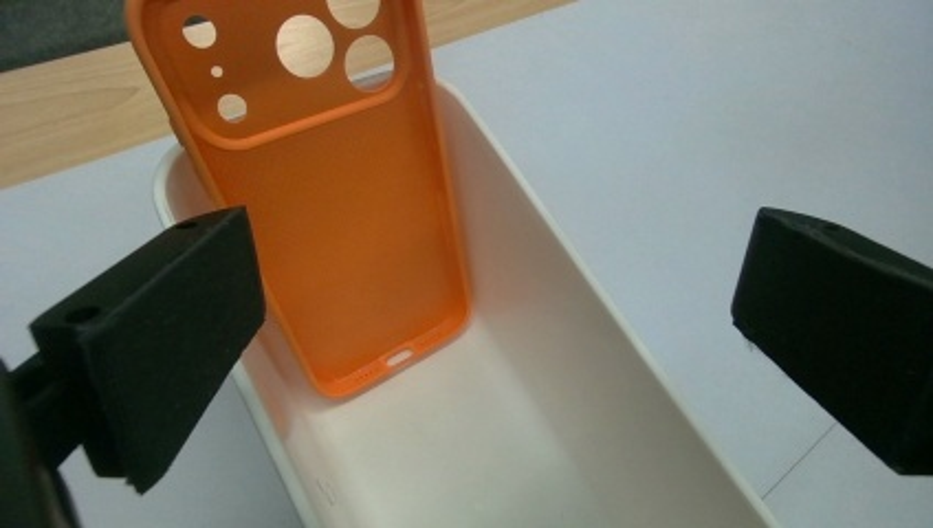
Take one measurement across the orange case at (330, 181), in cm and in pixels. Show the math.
Physical size ≈ 7.4 cm
Opposite edges: (216, 201), (446, 162)
Size in pixels = √((446 − 216)² + (201 − 162)²) = 233 px
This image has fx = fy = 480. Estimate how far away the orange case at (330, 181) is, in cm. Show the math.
Depth = focal length × physical size / size in pixels = 480 × 7.4 / 233 = 15.2 cm
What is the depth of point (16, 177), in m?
0.241
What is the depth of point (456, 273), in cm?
20.3
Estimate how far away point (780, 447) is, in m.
0.222
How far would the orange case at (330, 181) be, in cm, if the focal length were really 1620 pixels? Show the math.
Depth = focal length × physical size / size in pixels = 1620 × 7.4 / 233 = 51.5 cm
